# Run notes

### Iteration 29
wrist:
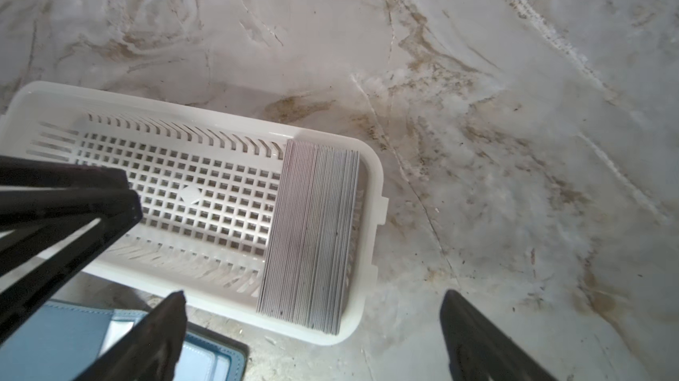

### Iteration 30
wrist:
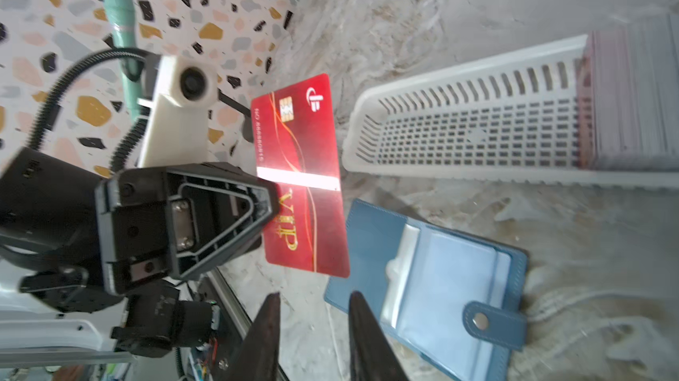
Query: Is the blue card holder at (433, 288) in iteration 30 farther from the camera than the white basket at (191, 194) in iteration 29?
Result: yep
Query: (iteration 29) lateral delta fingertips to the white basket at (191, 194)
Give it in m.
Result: 0.092 meters to the left
